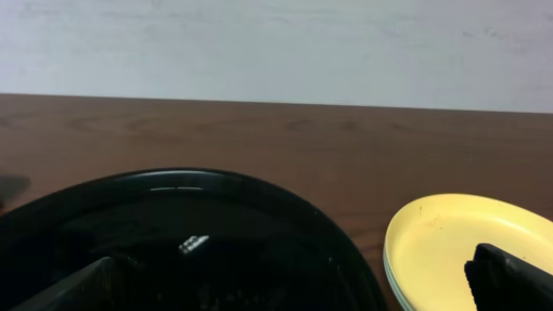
Measure how far pixel column 228, row 62 and the pale wall at column 290, row 23 are from each other. (in cm)
11.8
Measure how far pixel column 51, row 117 and pixel column 46, row 22 are from each other. (in cm)
14.9
Measure how far pixel column 516, row 112 and pixel column 220, row 249 are from each other. (in cm)
58.4
Measure how far pixel column 74, row 182 and pixel column 49, row 182 are from each other. (in cm)
2.8
